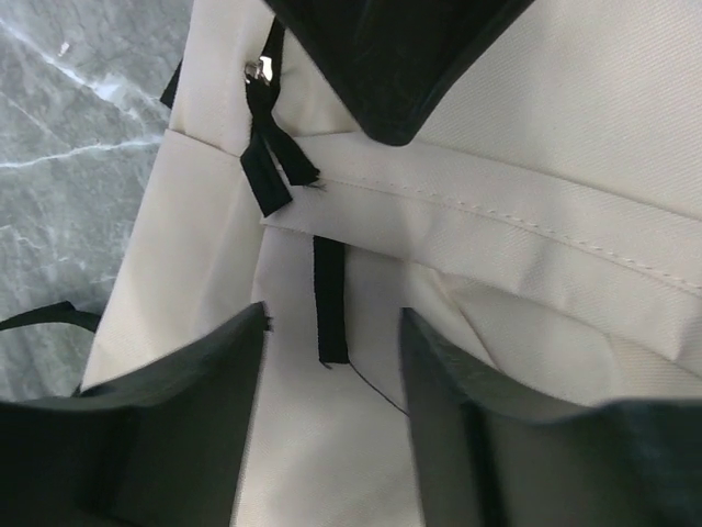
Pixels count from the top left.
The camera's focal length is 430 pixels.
**Question:** Please tell me the depth of point (216,342) as seen from the camera. Measure in cm.
**Answer:** 10.7cm.

**Question:** Tell me whether point (373,491) is closer to the camera than point (590,209). Write 1 for yes and 0 for no.
**Answer:** 0

**Question:** How far is point (495,306) from me, looking through this camera in cm?
**Answer:** 13.6cm.

**Question:** Distance from camera to point (419,384): does it exceed 7cm? Write 1 for yes and 0 for no.
**Answer:** 1

